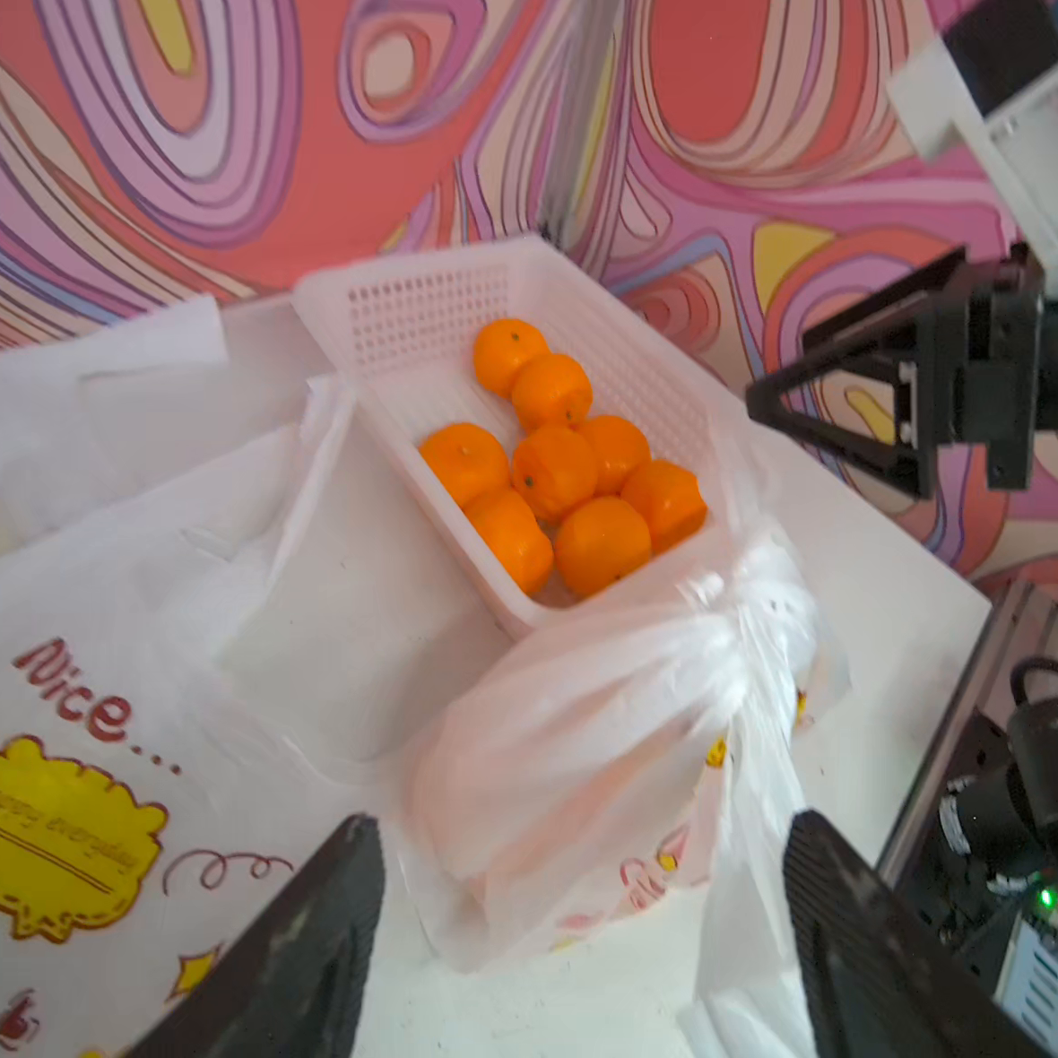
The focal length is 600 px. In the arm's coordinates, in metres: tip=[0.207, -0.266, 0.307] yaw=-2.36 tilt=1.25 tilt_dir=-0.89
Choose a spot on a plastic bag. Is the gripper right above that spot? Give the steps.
Plastic bag: pixel (12, 831)
Going straight down, the gripper lands at: (417, 1037)
Gap right in the picture ≈ -0.212 m
Gap up in the picture ≈ 0.069 m
Picture right, in the arm's axes = (cos(yaw), sin(yaw)) = (cos(-2.36), sin(-2.36)) = (-0.710, -0.704)
Picture up, in the arm's axes = (-sin(yaw), cos(yaw)) = (0.704, -0.710)
Move = gap right × picture right + gap up × picture up = -0.212 × (-0.710, -0.704) + 0.069 × (0.704, -0.710) = (0.199, 0.100) m
Goal = tip + move = (0.207, -0.266) + (0.199, 0.100) = (0.406, -0.166) m
Length of the move = √(0.199² + 0.100²) = 0.223 m
Lined up (within 0.02 m)? 0.223 ≥ 0.02, so no
